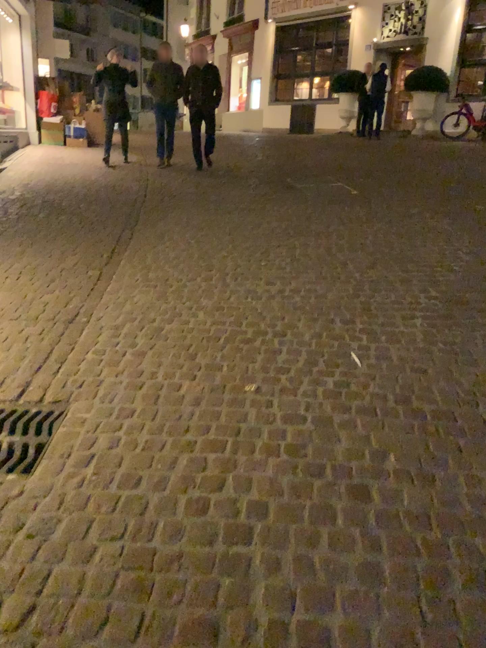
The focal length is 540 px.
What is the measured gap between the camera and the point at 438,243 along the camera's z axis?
471 centimetres

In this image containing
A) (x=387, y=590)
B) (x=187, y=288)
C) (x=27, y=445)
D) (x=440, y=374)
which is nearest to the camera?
(x=387, y=590)

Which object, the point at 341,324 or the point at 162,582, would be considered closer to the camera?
the point at 162,582

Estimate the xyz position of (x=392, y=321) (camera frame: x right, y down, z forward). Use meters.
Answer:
(0.92, 0.03, 3.28)

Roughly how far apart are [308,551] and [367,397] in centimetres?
97

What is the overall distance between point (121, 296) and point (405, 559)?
100 inches

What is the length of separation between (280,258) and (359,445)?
245 centimetres

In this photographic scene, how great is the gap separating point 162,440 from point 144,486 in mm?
275

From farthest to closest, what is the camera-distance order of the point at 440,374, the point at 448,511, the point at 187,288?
the point at 187,288
the point at 440,374
the point at 448,511

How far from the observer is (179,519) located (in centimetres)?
180

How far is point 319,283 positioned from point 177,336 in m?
1.26

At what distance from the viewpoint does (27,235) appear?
15.5 feet

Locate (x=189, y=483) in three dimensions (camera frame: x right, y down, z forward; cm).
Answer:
(-19, 61, 196)

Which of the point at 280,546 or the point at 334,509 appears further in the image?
the point at 334,509

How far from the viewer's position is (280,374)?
8.79 feet

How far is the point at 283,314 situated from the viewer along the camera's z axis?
337 cm

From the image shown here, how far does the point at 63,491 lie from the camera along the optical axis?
1.94 metres

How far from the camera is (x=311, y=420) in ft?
7.62

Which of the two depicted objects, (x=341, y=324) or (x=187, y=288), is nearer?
(x=341, y=324)

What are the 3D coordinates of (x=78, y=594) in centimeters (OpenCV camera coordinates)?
(-46, 79, 152)

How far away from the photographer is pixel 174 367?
276 cm

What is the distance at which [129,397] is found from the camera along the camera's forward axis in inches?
99.0

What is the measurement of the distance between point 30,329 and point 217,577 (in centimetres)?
207
